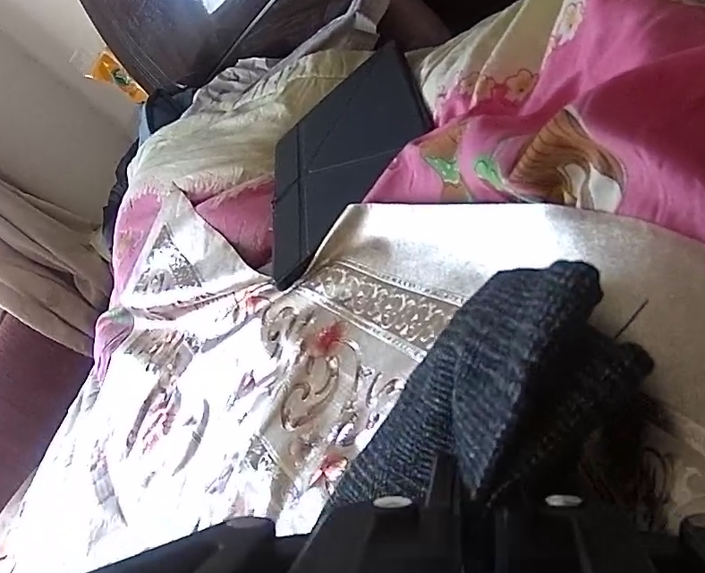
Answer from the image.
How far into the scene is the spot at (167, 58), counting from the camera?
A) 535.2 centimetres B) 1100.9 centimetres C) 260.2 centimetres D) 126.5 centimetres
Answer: D) 126.5 centimetres
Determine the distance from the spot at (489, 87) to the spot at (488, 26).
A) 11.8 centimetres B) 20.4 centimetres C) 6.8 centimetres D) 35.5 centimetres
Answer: A) 11.8 centimetres
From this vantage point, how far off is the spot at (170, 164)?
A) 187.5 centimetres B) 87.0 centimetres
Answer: B) 87.0 centimetres
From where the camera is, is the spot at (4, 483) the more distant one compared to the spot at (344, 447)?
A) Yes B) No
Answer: A) Yes
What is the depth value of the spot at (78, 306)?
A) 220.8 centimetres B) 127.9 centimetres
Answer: A) 220.8 centimetres
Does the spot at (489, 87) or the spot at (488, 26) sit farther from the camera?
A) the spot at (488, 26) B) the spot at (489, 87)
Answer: A) the spot at (488, 26)
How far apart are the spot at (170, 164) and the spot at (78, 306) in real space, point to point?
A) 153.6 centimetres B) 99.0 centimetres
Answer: A) 153.6 centimetres
